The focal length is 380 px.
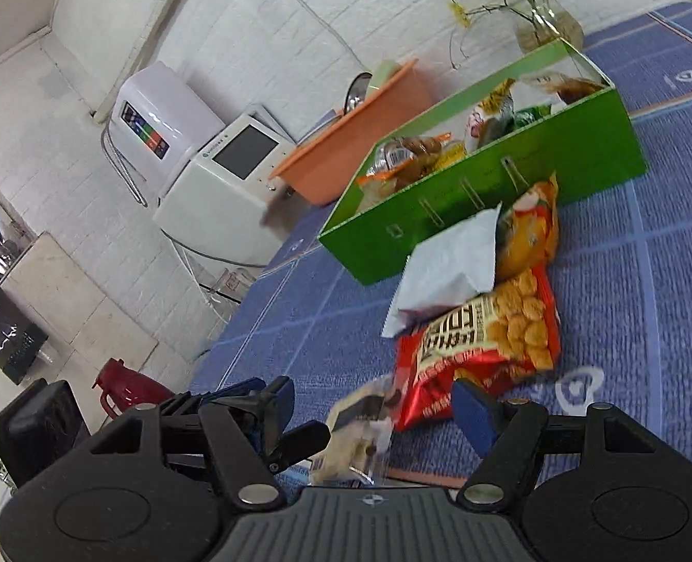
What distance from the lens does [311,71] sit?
2.508 feet

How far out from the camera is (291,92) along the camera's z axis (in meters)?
0.828

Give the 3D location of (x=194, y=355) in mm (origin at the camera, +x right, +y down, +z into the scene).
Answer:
(-480, 232, 1131)

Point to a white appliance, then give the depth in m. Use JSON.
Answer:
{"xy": [217, 180], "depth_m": 0.801}

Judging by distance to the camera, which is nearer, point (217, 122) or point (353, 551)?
point (353, 551)

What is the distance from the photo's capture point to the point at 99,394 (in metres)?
0.897

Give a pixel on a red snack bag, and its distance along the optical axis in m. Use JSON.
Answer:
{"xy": [481, 344], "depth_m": 0.177}

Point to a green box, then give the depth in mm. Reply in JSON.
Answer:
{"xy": [481, 195], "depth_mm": 257}

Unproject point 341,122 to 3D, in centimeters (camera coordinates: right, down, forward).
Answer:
(-0.8, -22.8, 52.1)

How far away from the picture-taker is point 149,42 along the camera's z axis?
0.805m

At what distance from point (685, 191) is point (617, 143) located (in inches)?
2.16

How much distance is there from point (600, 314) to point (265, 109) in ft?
3.004

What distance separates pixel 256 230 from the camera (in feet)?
2.884

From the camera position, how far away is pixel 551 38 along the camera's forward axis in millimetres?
419

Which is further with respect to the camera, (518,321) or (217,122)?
(217,122)

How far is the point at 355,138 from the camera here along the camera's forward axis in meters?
0.554

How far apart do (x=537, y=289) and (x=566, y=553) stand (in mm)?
174

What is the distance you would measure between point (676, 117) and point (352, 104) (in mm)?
454

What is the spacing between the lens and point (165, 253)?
1141 millimetres

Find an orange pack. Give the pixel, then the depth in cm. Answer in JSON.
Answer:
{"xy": [527, 232], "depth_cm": 21.1}

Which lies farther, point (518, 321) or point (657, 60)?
point (657, 60)

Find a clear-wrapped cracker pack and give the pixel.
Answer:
[357, 438]

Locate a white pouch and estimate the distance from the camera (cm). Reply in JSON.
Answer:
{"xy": [450, 268], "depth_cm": 22.6}
